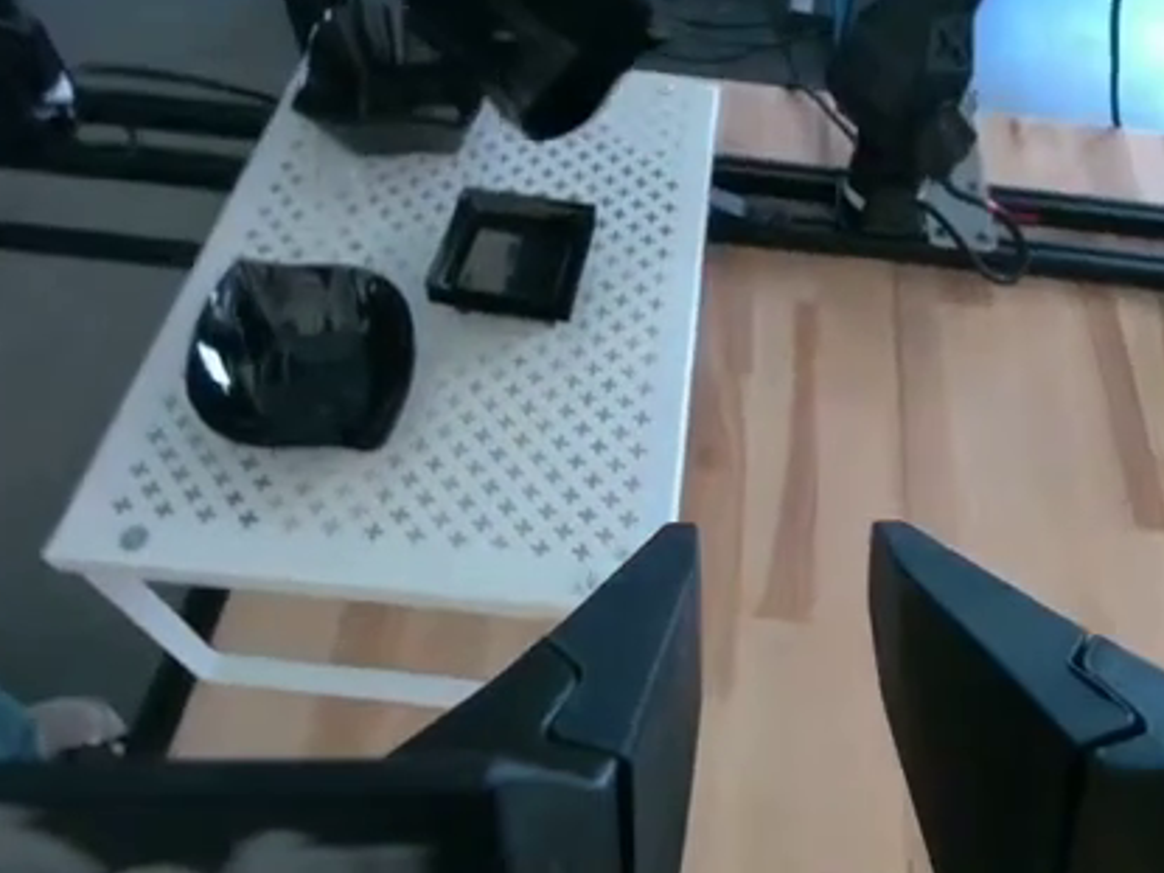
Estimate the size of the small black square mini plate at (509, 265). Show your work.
Real size ~ 6.3 cm
Edges: (441, 244), (583, 264)
Size in pixels = sqrt((583 - 441)**2 + (264 - 244)**2) = 143 px
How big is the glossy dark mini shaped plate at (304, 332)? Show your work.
Real size ~ 8.5 cm
Edges: (190, 350), (414, 360)
Size in pixels = sqrt((414 - 190)**2 + (360 - 350)**2) = 224 px
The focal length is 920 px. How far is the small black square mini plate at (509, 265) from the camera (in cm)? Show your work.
Depth = focal length * real size / size in pixels = 920 * 6.3 / 143 = 40.5 cm
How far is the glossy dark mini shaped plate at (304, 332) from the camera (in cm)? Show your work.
Depth = focal length * real size / size in pixels = 920 * 8.5 / 224 = 34.9 cm
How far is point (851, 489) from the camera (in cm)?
55.8
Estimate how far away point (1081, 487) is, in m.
0.57
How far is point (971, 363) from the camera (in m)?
0.62
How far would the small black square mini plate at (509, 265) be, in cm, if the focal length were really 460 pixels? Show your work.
Depth = focal length * real size / size in pixels = 460 * 6.3 / 143 = 20.3 cm
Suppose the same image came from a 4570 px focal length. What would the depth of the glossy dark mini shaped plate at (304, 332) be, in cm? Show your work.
Depth = focal length * real size / size in pixels = 4570 * 8.5 / 224 = 173.4 cm
